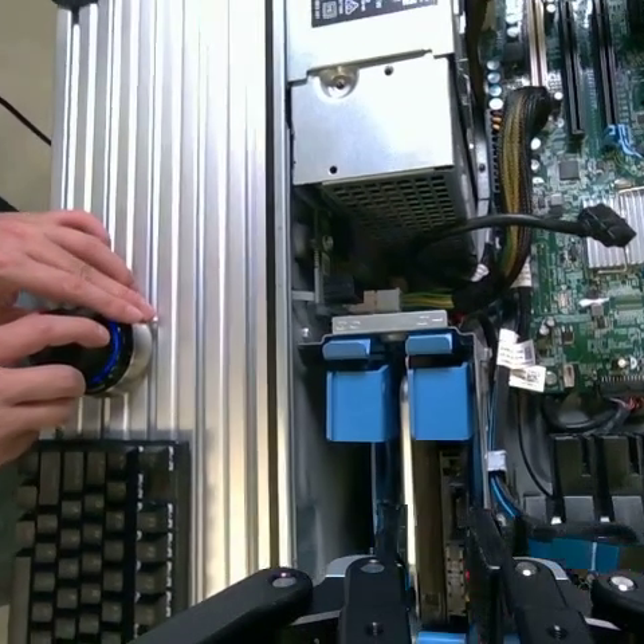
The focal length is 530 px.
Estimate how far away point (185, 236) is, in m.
0.408
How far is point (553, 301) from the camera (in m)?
0.320
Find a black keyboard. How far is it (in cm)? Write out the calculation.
Location: (101, 570)
Opposite edges: (18, 540), (187, 545)
Apparent size = sqrt((187 - 18)**2 + (545 - 540)**2) = 169 px
Actual size ~ 12.1 cm
Distance = focal length * actual size / apparent size = 530 * 12.1 / 169 = 37.9 cm
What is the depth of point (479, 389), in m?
0.201
